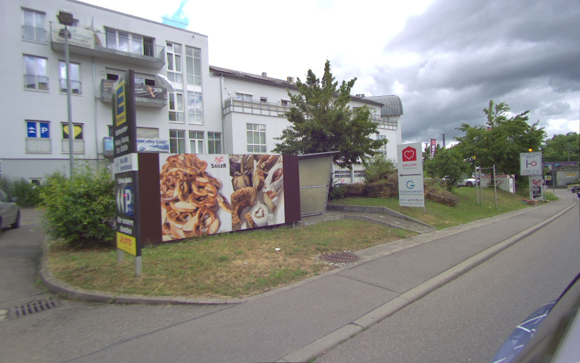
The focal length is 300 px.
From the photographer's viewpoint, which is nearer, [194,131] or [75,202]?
[75,202]

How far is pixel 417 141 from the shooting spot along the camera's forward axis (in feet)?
37.8

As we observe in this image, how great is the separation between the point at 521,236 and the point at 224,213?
7.97 meters

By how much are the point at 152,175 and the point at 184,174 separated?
754 millimetres

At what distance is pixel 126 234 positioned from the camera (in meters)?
7.27

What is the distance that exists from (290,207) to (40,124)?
22.4 meters

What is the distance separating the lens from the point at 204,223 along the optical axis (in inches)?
308

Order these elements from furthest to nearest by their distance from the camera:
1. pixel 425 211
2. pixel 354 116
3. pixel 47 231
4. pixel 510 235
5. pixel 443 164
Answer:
pixel 443 164
pixel 354 116
pixel 425 211
pixel 510 235
pixel 47 231

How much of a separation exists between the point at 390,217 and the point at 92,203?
8.66 m

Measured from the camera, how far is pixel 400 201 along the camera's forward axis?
1254cm

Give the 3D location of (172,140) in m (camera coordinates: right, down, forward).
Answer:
(-11.96, -3.79, 31.47)

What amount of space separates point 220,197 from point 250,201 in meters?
0.94

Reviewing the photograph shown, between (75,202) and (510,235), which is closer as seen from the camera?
(75,202)

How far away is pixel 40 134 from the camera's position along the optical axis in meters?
21.8

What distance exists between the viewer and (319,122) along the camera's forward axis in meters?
13.5

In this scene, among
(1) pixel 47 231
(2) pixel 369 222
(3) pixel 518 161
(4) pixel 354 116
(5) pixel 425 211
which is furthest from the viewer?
(3) pixel 518 161

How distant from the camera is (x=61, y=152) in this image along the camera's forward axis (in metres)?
22.4

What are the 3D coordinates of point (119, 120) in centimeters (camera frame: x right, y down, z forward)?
(-1376, -458, 2470)

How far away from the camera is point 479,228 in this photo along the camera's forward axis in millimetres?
9123

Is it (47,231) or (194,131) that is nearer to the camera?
(47,231)

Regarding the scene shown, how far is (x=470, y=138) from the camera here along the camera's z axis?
2902cm

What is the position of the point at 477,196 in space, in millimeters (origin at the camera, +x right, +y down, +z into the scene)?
(11738, 1092, 18369)

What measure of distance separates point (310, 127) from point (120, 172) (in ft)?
27.7
